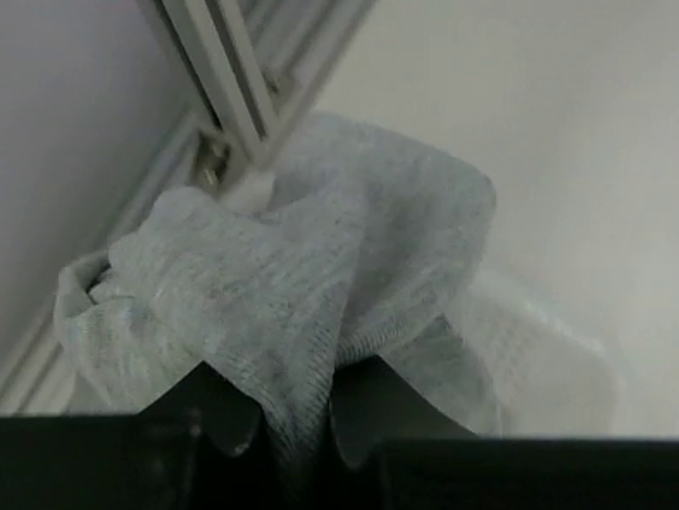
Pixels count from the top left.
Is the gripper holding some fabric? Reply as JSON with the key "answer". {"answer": "yes"}
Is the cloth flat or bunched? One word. Bunched
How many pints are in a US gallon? There are 8 pints in a US gallon.
dist the grey garment at x=304, y=264 to the spot at pixel x=142, y=183? Give it in centimetres. 47.2 cm
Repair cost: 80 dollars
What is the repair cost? The repair cost is 80 dollars.
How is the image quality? Dim and slightly blurry
